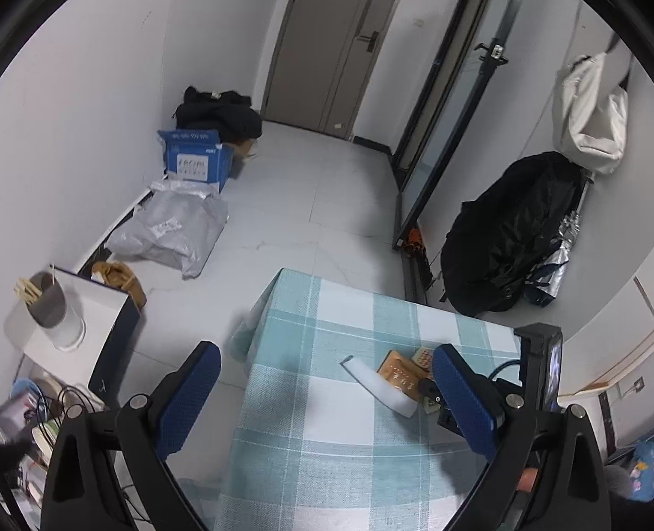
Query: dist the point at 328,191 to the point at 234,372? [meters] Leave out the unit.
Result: 1.080
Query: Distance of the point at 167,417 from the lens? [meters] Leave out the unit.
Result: 0.059
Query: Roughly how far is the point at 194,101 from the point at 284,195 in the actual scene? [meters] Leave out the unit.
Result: 0.653
